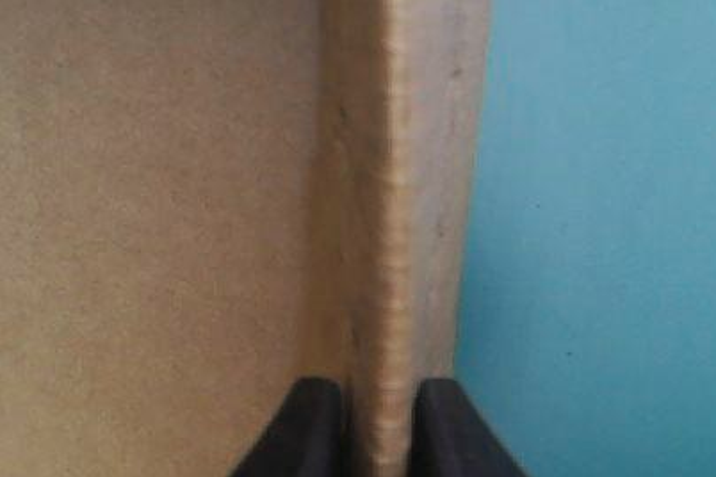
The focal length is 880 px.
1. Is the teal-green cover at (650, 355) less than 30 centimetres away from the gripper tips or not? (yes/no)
yes
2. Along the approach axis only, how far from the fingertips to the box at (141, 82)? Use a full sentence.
Projected onto the approach axis, the distance from the fingertips to the box comes to 7.9 centimetres.
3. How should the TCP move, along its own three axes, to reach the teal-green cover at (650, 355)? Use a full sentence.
The fingertips will meet the teal-green cover at (650, 355) after a gripper-frame move of 8.3 centimetres right, 5.9 centimetres down and 12.7 centimetres forward.
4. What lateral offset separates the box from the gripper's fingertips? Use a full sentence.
The horizontal offset in the image from the tool tip to the box is 4.9 centimetres left.
